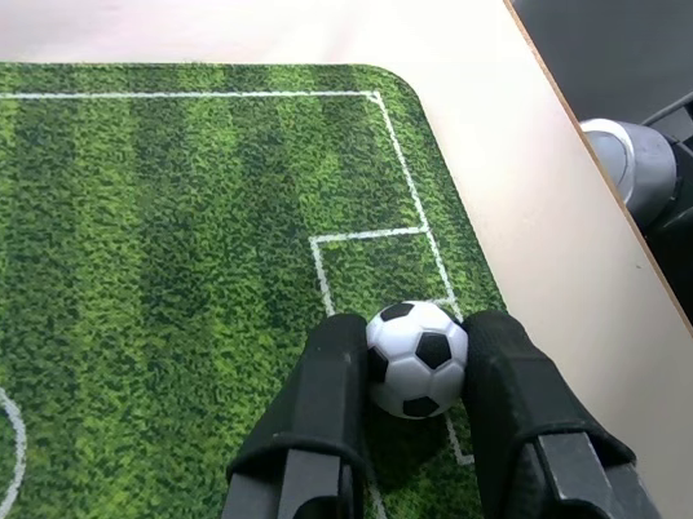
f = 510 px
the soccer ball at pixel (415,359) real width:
0.6 in
